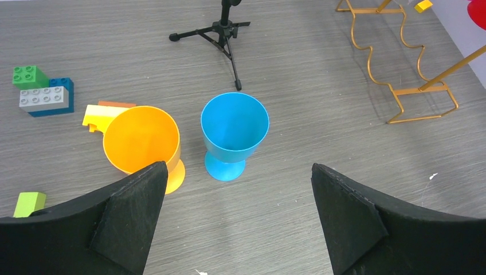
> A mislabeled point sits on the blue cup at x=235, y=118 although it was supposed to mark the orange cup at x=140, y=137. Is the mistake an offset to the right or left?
right
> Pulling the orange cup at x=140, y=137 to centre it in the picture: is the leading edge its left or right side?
right
